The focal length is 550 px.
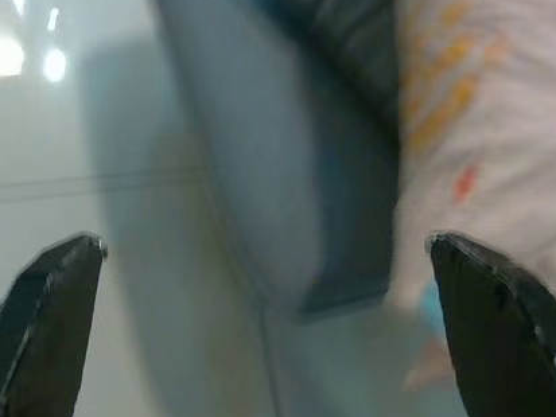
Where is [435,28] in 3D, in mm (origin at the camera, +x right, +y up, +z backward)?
(108, 124, -385)

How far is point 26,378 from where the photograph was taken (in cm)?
7.1

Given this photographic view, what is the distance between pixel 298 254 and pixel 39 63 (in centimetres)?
73.4

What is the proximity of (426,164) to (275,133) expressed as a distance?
215 millimetres

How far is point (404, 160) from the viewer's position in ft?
1.334

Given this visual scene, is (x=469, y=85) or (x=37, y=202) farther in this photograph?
(x=37, y=202)

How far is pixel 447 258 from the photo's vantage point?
4.30 inches

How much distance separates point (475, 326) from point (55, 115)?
98.3 centimetres

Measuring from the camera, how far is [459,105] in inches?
14.49

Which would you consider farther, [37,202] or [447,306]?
[37,202]

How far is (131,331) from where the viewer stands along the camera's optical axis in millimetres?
847

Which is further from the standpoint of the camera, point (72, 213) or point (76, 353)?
point (72, 213)

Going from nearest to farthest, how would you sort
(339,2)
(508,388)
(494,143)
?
(508,388)
(494,143)
(339,2)

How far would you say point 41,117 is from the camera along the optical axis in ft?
3.122

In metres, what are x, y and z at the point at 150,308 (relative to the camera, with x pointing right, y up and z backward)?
(-0.204, -0.158, -0.863)

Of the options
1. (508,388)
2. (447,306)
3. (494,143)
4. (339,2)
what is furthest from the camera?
(339,2)

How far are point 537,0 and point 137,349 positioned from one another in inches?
27.87

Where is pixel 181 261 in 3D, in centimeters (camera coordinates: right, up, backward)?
(-16.0, -8.6, -89.7)

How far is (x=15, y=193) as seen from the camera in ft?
2.924

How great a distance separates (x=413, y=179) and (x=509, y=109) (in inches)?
2.91

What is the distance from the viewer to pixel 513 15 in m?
0.357

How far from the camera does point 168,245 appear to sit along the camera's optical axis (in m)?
0.902

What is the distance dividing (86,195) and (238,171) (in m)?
0.461
